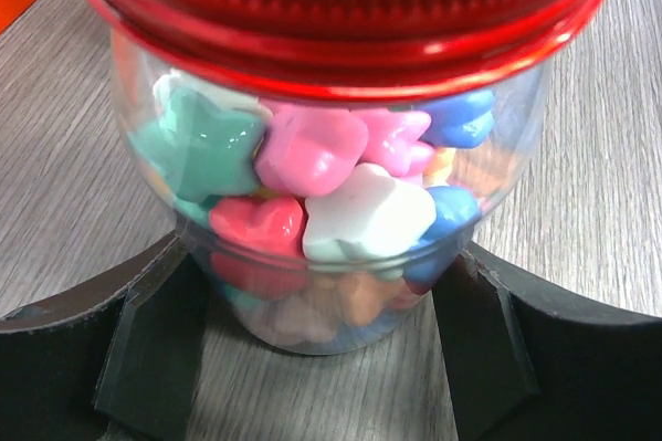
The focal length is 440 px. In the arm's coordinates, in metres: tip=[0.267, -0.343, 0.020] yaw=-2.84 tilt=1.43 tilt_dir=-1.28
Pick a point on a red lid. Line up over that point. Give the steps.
Red lid: pixel (323, 4)
Going straight down, the gripper lands at: (322, 240)
Offset right in the image ≈ -0.002 m
Offset up in the image ≈ -0.024 m, ignoring height (the point only appears above the landing spot because of the viewpoint)
Image right, in the arm's axes = (cos(yaw), sin(yaw)) = (cos(-2.84), sin(-2.84)) = (-0.955, -0.297)
Image up, in the arm's axes = (-sin(yaw), cos(yaw)) = (0.297, -0.955)
Move = offset right × image right + offset up × image up = -0.002 × (-0.955, -0.297) + (-0.024) × (0.297, -0.955) = (-0.005, 0.024) m
New position = tip + move = (0.267, -0.343) + (-0.005, 0.024) = (0.262, -0.319) m
Length of the move = √((-0.005)² + 0.024²) = 0.025 m
Lined up to begin with (within 0.02 m)? 0.025 ≥ 0.02, so no
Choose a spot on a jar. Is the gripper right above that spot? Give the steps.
Jar: pixel (329, 82)
Going straight down, the gripper lands at: (322, 240)
Offset right in the image ≈ -0.002 m
Offset up in the image ≈ -0.027 m, ignoring height (the point only appears above the landing spot because of the viewpoint)
Image right, in the arm's axes = (cos(yaw), sin(yaw)) = (cos(-2.84), sin(-2.84)) = (-0.955, -0.297)
Image up, in the arm's axes = (-sin(yaw), cos(yaw)) = (0.297, -0.955)
Move = offset right × image right + offset up × image up = -0.002 × (-0.955, -0.297) + (-0.027) × (0.297, -0.955) = (-0.006, 0.026) m
New position = tip + move = (0.267, -0.343) + (-0.006, 0.026) = (0.261, -0.317) m
Length of the move = √((-0.006)² + 0.026²) = 0.027 m
Lined up (within 0.02 m)? 0.027 ≥ 0.02, so no
